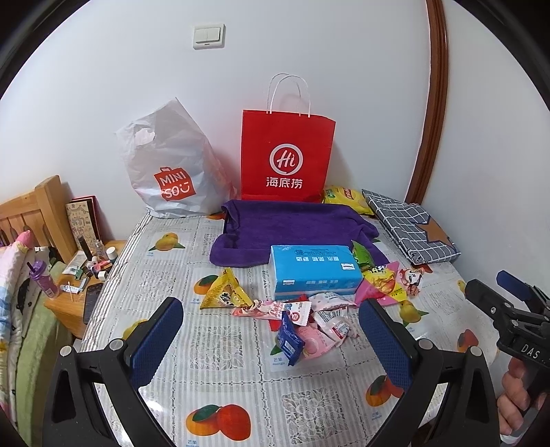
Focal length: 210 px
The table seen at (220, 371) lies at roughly 9 inches from the camera.
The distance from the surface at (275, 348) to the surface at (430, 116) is 35 inches.
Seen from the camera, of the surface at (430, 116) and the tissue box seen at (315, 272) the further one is the surface at (430, 116).
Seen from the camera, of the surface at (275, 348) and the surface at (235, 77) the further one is the surface at (235, 77).
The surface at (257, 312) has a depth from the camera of 12 inches.
